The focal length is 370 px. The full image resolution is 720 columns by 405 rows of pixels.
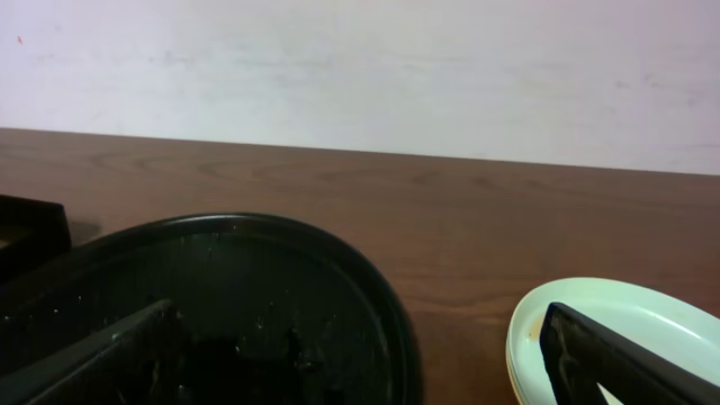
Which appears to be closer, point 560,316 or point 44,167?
point 560,316

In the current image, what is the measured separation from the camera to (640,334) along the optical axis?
0.931ft

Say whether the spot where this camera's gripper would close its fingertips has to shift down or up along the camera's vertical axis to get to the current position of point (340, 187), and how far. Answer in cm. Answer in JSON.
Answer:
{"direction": "up", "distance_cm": 5.4}

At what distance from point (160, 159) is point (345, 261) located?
0.397 m

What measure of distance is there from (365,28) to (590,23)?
0.300m

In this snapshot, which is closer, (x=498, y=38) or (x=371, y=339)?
(x=371, y=339)

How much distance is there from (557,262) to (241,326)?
313 millimetres

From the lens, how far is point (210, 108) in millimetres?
613

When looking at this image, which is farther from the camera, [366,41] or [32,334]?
[366,41]

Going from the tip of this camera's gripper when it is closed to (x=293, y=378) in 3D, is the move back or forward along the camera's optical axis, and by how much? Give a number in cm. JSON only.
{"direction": "forward", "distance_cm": 16.2}

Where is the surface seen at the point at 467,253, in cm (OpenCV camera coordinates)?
(11.7, 5.6, 38.5)

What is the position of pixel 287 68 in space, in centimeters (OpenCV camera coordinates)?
(-10.7, -20.5, 56.1)

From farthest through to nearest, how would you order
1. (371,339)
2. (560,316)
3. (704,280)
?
1. (704,280)
2. (371,339)
3. (560,316)

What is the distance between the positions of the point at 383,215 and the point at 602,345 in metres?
0.373

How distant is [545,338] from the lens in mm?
95

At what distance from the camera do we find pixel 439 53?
1.708ft

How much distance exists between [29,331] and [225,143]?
15.91 inches

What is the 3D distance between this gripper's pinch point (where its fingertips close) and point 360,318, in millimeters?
214

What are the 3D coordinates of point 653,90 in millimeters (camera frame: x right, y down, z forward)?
(421, -157, 513)

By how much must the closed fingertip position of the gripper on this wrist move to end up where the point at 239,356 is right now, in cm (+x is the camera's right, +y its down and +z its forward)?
(-8.7, 8.1, 17.6)

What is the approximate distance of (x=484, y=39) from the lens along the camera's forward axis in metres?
0.504

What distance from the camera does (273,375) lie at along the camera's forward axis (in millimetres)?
258

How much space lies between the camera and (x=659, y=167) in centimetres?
56.7

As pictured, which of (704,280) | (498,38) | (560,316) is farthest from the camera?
(498,38)

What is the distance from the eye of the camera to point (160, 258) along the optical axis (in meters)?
0.364

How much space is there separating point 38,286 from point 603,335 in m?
0.421

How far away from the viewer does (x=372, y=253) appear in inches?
15.05
